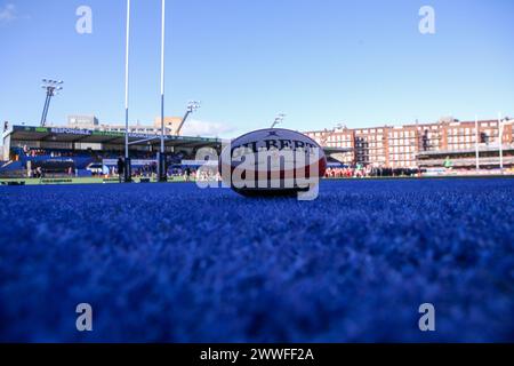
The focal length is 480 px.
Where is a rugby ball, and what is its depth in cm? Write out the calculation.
Position in the image: (272, 162)
Edges: (219, 165), (326, 160)
Size in the image = √((326 - 219)² + (165 - 160)²) = 107 px
Actual size ≈ 28.0 cm
Distance from the camera = focal length × actual size / size in the image = 480 × 28.0 / 107 = 125.6 cm
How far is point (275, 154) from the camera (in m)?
1.25
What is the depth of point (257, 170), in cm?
125.6
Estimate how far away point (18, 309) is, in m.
0.86
